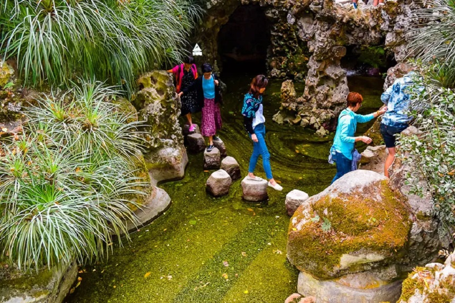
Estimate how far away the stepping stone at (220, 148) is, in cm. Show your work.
Opposite edges: (214, 139), (225, 156)
Physical size ~ 30.1 cm
Size in pixels = sqrt((225 - 214)**2 + (156 - 139)**2) = 20 px
Focal length ~ 390 px
Distance from the camera = focal length * physical size / size in pixels = 390 * 30.1 / 20 = 587.0 cm
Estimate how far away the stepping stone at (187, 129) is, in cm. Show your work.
Opposite edges: (182, 130), (199, 127)
Physical size ~ 28.3 cm
Size in pixels = sqrt((199 - 182)**2 + (130 - 127)**2) = 17 px
Distance from the camera = focal length * physical size / size in pixels = 390 * 28.3 / 17 = 649.2 cm
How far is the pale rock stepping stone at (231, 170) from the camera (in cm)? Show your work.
Opposite edges: (223, 158), (240, 177)
Physical size ~ 33.9 cm
Size in pixels = sqrt((240 - 223)**2 + (177 - 158)**2) = 25 px
Distance from the camera = focal length * physical size / size in pixels = 390 * 33.9 / 25 = 528.8 cm
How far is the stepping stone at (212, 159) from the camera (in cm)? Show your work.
Opposite edges: (214, 147), (214, 169)
Physical size ~ 31.3 cm
Size in pixels = 169 - 147 = 22 px
Distance from the camera = focal length * physical size / size in pixels = 390 * 31.3 / 22 = 554.9 cm
